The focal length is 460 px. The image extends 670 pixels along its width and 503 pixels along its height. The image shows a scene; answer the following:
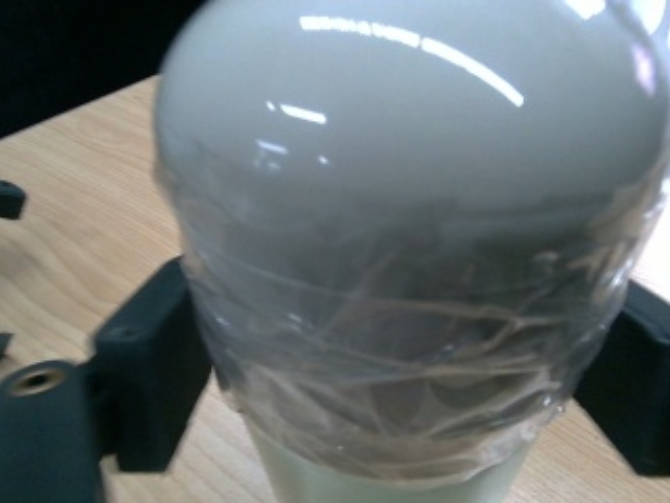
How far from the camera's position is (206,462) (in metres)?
0.177

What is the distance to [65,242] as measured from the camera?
0.939 ft

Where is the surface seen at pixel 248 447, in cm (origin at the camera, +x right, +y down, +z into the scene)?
(-3.4, 7.8, 18.0)

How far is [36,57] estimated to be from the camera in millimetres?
1009

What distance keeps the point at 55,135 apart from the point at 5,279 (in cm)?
19.2

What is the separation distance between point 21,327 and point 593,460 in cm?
27.0

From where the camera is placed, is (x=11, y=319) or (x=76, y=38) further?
(x=76, y=38)

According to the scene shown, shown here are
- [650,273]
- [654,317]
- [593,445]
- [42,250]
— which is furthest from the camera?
[42,250]

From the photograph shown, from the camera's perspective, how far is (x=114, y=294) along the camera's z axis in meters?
0.249

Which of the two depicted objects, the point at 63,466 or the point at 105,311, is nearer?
the point at 63,466

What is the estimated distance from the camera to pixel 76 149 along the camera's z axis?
0.377 m

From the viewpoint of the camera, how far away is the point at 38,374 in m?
0.066

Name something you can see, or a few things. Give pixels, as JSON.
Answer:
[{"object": "light bulb", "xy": [411, 231]}]

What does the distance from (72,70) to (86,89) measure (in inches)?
2.12

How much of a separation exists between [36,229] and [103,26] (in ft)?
3.397

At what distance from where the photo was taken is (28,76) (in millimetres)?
1010

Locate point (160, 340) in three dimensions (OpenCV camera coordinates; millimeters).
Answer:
(-27, 14, 71)

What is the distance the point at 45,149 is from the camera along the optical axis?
382 mm
